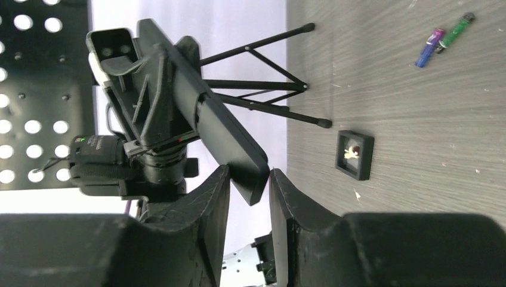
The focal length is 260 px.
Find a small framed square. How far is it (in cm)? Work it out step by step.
Position in the image: (355, 143)
Opposite edges: (351, 176), (356, 133)
Apparent span = sqrt((356 - 351)**2 + (176 - 133)**2) = 43 px
Physical span ~ 7.1 cm
Distance from the camera = focal length * physical span / apparent span = 260 * 7.1 / 43 = 42.9 cm
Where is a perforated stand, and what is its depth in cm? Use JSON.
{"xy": [46, 89], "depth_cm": 43.6}
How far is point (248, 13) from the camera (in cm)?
75.6
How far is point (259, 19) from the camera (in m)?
0.76
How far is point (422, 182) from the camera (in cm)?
31.2
